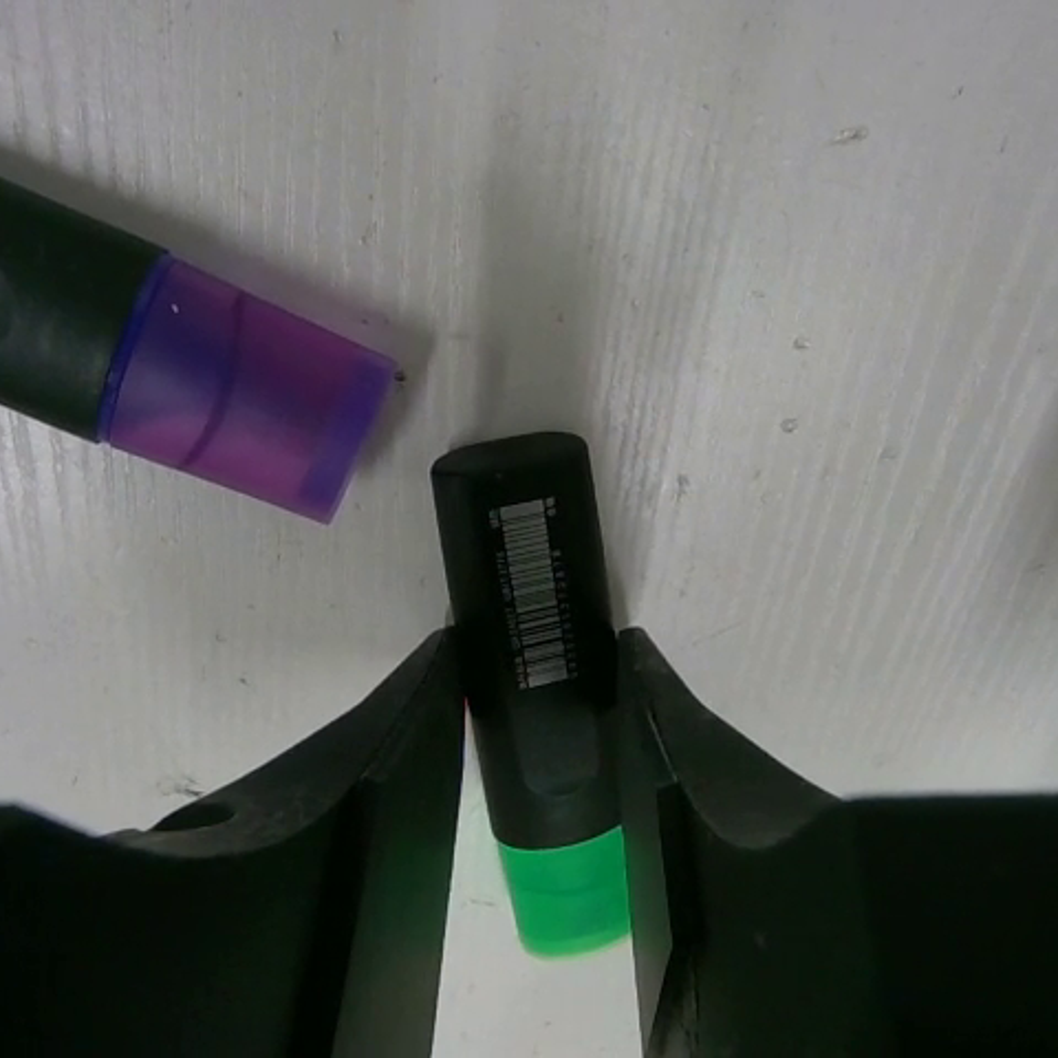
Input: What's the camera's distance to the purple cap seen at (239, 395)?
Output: 111 millimeters.
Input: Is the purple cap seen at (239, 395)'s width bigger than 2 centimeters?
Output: Yes.
